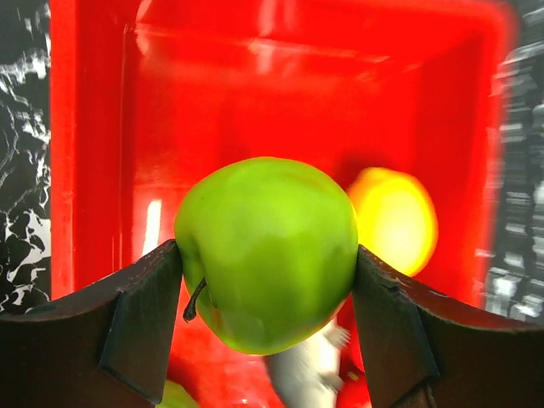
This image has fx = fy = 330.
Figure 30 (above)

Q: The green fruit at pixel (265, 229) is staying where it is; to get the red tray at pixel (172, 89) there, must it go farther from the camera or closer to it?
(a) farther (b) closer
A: (b) closer
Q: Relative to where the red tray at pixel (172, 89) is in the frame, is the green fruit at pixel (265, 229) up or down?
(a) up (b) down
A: (b) down
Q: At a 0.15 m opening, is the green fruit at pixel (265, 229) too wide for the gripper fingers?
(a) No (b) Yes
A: (a) No
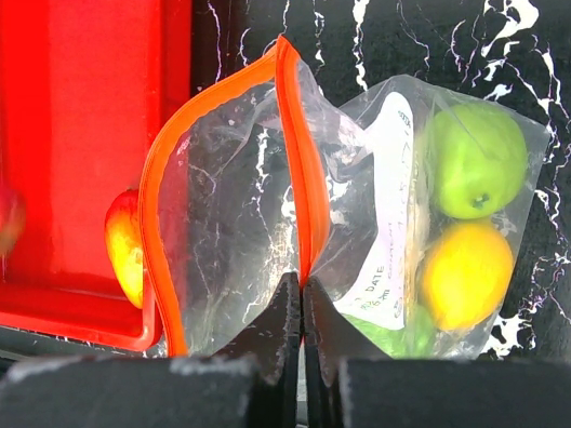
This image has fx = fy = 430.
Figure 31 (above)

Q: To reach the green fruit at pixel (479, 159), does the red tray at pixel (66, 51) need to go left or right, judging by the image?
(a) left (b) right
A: (b) right
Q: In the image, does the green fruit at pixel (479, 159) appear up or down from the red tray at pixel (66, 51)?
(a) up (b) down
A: (b) down
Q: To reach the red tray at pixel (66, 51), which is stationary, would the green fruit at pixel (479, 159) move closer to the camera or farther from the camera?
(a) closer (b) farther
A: (b) farther
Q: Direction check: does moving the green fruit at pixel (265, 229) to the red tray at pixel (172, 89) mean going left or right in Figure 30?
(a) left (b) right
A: (a) left
